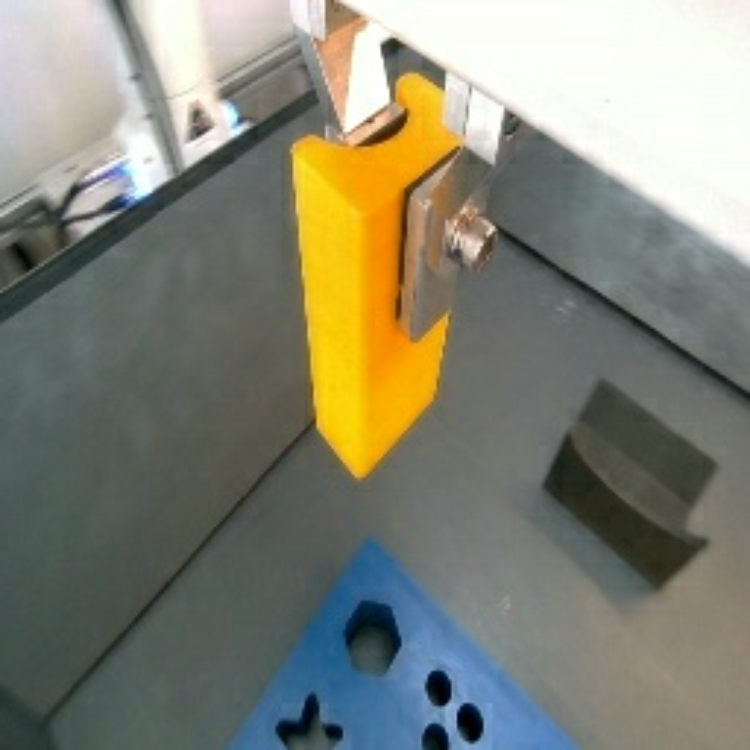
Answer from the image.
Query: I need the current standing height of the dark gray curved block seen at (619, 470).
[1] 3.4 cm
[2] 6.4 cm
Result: [2]
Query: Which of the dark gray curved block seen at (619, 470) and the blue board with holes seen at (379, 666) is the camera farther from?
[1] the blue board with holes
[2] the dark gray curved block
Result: [2]
